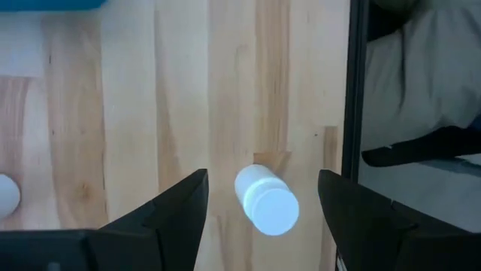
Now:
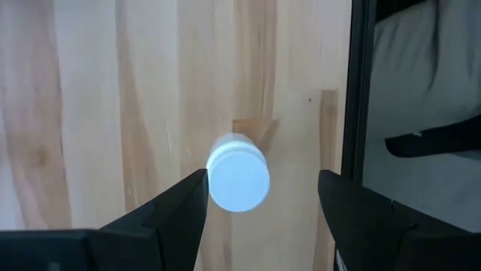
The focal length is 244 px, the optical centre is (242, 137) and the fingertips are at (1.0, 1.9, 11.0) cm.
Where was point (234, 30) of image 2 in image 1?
[254, 77]
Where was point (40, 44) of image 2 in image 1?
[87, 91]
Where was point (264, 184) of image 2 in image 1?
[292, 209]
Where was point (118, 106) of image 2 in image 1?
[156, 144]
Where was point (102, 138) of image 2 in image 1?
[141, 173]
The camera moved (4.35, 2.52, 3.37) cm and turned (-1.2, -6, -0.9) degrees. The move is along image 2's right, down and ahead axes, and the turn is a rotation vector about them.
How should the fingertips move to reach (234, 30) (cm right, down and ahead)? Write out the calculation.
Match in image 1: (254, 77)
Lens distortion: small
With the camera's turn undone = (254, 77) rotated by (1.2, 6, 0.9) degrees = (281, 71)
Shift in x = 281 − 234 = 47 px
Pixels from centre = 281 − 242 = 39 px
Depth = (focal length × move right − pixels from centre × move ahead) ÷ shift = (244 × 4.35 − 39 × 3.37) ÷ 47 = (1061.4 − 131.43) ÷ 47 = 929.97 ÷ 47 = 19.8 cm
Right of the camera = (x − centre x) × depth ÷ focal length = (234 − 242) × 19.8 ÷ 244 = -0.6 cm
Down from the camera = (y − centre y) × depth ÷ focal length = (30 − 137) × 19.8 ÷ 244 = -8.7 cm
From the fingertips = (right, down, depth) − fingertips = (-0.6, -8.7, 19.8) − (1.0, 1.9, 11.0) = (-1.6, -10.6, 8.8) cm
If I closed now, would that point be between the fingertips? no
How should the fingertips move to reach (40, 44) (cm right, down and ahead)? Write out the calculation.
Match in image 1: (87, 91)
Lens distortion: small
With the camera's turn undone = (87, 91) rotated by (1.2, 6, 0.9) degrees = (121, 86)
Shift in x = 121 − 40 = 81 px
Pixels from centre = 121 − 242 = -121 px
Depth = (focal length × move right − pixels from centre × move ahead) ÷ shift = (244 × 4.35 − (-121) × 3.37) ÷ 81 = (1061.4 − (-407.77)) ÷ 81 = 1469.17 ÷ 81 = 18.1 cm
Right of the camera ≈ -15.2 cm
Down from the camera ≈ -7.0 cm
From the fingertips = (right, down, depth) − fingertips = (-15.2, -7.0, 18.1) − (1.0, 1.9, 11.0) = (-16.2, -8.9, 7.1) cm
If I closed now, would that point be between the fingertips? no
